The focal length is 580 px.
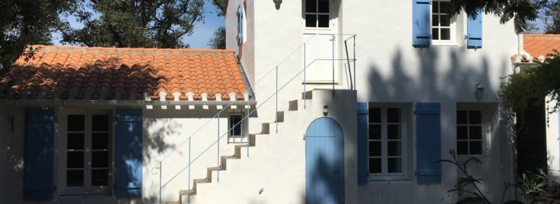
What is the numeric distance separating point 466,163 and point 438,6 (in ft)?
11.2

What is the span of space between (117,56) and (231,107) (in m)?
3.23

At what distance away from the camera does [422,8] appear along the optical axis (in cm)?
1198

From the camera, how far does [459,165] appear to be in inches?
479

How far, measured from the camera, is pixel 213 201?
10273mm

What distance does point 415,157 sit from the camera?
11.8m

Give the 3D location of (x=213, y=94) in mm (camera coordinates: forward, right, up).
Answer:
(11148, -1274, 148)

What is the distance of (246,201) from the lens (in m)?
10.4

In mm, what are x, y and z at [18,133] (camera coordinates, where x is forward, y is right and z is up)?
(10562, -4767, -580)

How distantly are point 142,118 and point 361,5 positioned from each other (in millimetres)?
4893

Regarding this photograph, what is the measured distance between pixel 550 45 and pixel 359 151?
6169mm

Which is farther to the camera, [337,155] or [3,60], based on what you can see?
[337,155]

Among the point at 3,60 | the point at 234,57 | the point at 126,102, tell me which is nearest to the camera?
the point at 3,60

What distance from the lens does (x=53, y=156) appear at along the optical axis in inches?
418

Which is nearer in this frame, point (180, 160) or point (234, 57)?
point (180, 160)

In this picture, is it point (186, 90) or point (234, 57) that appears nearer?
point (186, 90)

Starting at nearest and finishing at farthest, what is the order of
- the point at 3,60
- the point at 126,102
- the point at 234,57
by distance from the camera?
the point at 3,60, the point at 126,102, the point at 234,57

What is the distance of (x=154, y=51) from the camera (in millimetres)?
13305

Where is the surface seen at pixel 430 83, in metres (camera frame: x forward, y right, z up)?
(11.98, 3.11, 0.38)

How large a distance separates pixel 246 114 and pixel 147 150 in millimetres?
2050

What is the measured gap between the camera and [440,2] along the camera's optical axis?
12.5m

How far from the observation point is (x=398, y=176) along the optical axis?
1204cm

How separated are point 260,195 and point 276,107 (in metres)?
1.64
